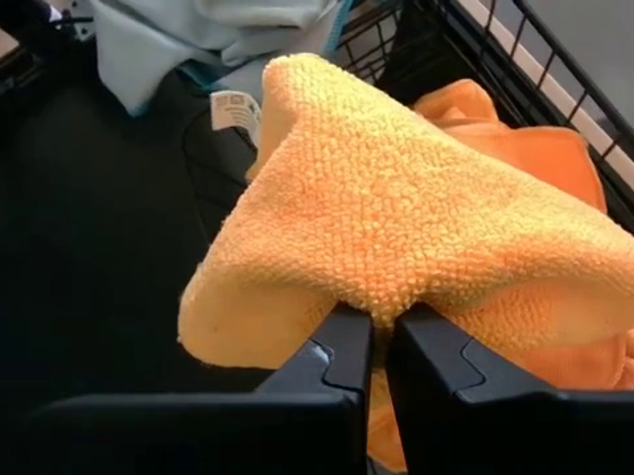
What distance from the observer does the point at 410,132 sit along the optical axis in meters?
0.113

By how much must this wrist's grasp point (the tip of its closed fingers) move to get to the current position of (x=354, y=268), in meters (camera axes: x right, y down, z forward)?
(-0.010, -0.012, -0.015)

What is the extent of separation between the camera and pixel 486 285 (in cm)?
9.3

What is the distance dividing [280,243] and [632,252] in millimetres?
86

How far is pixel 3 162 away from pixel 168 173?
24.8 cm

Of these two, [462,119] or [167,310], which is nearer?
[462,119]

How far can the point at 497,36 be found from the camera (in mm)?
335

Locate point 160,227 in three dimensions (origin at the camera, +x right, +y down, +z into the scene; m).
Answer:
(-0.151, -0.010, 0.428)

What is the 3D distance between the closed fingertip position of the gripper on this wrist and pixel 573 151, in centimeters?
17.0

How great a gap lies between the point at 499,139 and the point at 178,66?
22.0 centimetres

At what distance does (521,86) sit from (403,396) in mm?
318

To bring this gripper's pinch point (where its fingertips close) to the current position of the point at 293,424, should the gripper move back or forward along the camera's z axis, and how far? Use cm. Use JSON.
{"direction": "back", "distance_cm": 7.3}

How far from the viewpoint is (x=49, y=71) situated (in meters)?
0.557

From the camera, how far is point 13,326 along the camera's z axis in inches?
17.88

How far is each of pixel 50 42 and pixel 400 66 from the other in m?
0.424

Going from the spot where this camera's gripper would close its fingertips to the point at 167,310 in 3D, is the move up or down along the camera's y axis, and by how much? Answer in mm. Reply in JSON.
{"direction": "down", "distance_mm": 48}

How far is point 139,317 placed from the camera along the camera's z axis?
15.91 inches

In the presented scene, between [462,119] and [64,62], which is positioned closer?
[462,119]

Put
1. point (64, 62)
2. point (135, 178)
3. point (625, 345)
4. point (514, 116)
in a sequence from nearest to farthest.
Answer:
point (625, 345), point (514, 116), point (135, 178), point (64, 62)

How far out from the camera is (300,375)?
0.205 ft

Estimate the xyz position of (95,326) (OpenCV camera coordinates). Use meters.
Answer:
(-0.208, 0.084, 0.418)

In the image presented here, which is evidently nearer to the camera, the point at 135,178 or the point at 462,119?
the point at 462,119

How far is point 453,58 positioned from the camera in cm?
36.3

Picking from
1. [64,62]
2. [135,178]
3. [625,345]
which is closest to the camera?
[625,345]

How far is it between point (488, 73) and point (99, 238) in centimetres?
40.1

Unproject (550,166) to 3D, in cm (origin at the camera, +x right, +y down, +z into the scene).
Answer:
(12.7, -3.8, 22.5)

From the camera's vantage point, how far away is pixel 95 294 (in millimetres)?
430
